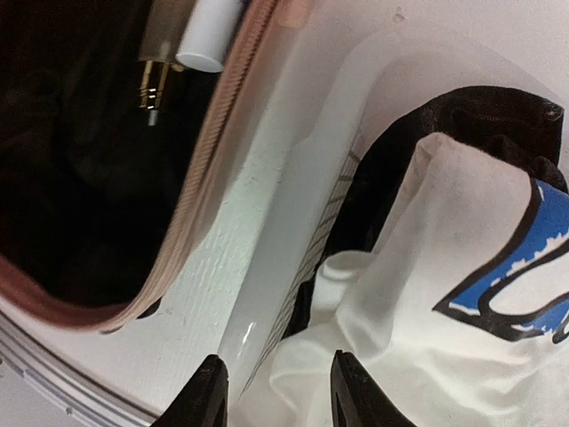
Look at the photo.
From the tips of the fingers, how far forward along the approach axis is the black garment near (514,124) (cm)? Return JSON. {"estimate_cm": 2.7}
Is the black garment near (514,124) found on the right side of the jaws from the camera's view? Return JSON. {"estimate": true}
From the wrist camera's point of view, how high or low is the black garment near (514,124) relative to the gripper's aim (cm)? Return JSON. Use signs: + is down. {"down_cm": -7.9}
